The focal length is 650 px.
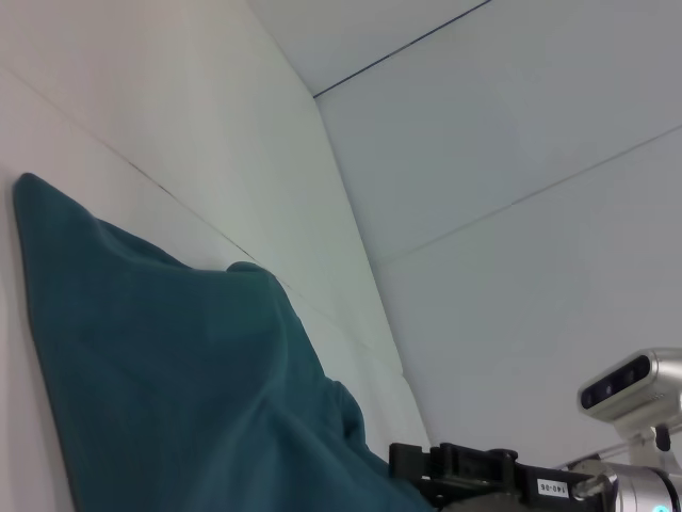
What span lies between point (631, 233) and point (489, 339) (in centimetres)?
23.8

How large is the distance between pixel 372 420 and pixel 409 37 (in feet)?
2.380

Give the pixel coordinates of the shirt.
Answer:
(160,373)

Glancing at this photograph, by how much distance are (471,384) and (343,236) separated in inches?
11.04

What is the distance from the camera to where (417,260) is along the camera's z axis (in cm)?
101.5

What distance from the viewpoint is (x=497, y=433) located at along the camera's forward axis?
87.9 centimetres

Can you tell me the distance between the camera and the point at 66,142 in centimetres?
38.1

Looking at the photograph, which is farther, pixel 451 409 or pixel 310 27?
pixel 310 27

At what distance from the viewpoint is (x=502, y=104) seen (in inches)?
40.81

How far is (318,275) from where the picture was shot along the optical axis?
0.747 metres

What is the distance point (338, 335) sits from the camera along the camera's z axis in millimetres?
717

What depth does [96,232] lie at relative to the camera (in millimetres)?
366

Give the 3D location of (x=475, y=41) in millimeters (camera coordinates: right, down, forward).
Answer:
(239, -370, 1102)

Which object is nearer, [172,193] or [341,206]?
[172,193]

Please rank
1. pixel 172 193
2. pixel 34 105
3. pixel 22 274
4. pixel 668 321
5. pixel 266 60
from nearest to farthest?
pixel 22 274, pixel 34 105, pixel 172 193, pixel 668 321, pixel 266 60

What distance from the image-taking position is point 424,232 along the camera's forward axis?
102.6cm

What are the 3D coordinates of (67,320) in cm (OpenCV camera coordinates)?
(-12.6, 2.9, 31.0)

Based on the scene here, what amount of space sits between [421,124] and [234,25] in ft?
1.177
